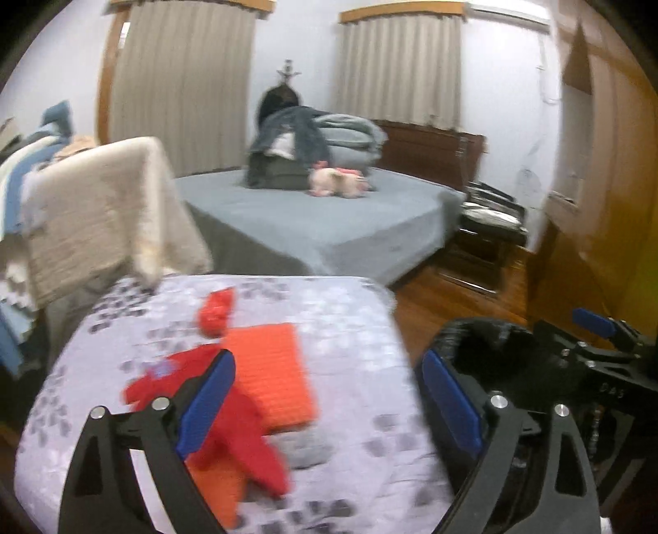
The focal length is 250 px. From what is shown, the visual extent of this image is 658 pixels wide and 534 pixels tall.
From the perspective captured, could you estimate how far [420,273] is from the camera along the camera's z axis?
1.585m

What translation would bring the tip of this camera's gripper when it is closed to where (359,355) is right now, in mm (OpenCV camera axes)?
(43, 69, 202)

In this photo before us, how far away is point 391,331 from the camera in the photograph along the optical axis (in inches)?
15.01

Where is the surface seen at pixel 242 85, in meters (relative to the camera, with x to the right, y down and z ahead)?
(-0.913, -2.075, 1.969)

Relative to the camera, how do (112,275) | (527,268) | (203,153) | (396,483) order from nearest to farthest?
1. (396,483)
2. (112,275)
3. (527,268)
4. (203,153)

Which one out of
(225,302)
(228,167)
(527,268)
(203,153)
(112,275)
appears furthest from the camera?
(228,167)

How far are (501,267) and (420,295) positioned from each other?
3.264ft

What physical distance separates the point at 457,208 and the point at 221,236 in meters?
1.739

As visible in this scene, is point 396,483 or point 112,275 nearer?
point 396,483

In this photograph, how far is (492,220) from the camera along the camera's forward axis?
1.237 m

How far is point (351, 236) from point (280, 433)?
0.728 meters

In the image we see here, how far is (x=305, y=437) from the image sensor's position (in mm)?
199

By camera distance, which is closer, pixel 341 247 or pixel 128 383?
pixel 128 383

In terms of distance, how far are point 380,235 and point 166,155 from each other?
2.152 metres

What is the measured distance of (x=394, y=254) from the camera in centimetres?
111.7

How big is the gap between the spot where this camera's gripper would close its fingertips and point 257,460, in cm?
10.7

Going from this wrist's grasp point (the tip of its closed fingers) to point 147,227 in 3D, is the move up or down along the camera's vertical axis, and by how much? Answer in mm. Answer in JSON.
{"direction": "up", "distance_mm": 137}

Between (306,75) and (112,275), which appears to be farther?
(306,75)

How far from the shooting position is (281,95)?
7.386 ft

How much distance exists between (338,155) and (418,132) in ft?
4.346

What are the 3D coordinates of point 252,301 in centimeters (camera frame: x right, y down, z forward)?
(-13.0, 3.7, 41.9)

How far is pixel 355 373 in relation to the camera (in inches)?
12.13

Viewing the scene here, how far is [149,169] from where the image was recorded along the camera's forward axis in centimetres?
37.7

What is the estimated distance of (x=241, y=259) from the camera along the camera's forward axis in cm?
92.1

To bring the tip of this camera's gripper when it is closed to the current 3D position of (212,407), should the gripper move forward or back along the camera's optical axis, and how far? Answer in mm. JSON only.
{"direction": "back", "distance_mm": 43}

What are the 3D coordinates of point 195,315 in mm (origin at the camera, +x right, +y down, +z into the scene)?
(-220, 59, 373)

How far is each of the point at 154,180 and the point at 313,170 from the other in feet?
3.397
